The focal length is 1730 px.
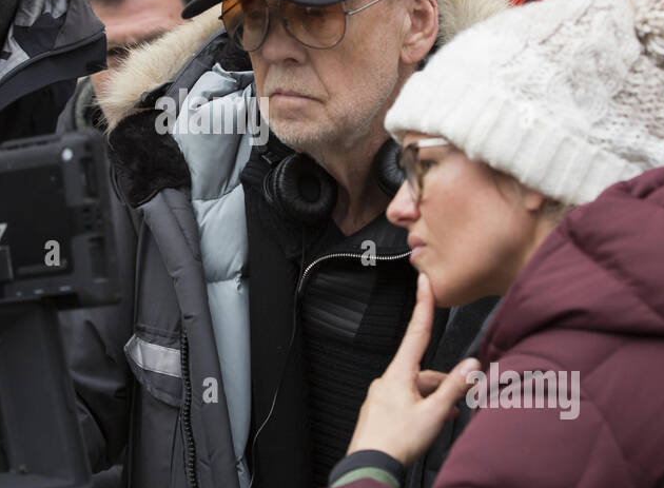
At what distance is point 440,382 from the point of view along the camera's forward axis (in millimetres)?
2404

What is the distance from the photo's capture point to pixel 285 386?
9.76 feet

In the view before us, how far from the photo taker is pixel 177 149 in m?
3.04

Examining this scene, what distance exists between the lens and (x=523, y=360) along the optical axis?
2064mm

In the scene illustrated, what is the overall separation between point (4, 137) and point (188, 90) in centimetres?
53

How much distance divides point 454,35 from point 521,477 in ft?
4.16

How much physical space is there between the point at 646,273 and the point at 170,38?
1.46 m

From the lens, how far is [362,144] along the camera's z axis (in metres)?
3.01

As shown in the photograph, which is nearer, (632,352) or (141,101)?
(632,352)

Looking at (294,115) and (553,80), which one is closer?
(553,80)

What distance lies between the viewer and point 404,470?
7.76ft

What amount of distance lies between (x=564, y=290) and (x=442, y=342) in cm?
86

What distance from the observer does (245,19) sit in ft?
9.77

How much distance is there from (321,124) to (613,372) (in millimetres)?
1025

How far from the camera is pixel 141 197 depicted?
3023mm

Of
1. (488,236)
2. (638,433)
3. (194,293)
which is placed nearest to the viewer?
(638,433)

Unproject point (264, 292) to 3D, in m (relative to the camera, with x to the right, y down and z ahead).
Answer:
(-0.12, 0.08, 2.99)

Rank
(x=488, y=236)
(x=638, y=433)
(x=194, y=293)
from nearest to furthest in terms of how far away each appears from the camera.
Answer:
(x=638, y=433), (x=488, y=236), (x=194, y=293)

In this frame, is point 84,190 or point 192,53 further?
point 192,53

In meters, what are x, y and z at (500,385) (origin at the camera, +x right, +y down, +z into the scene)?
(0.20, 0.17, 2.06)

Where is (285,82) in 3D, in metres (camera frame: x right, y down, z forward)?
(-0.08, -0.27, 2.94)

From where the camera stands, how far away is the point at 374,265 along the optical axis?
298 centimetres

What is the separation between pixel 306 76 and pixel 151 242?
1.32ft
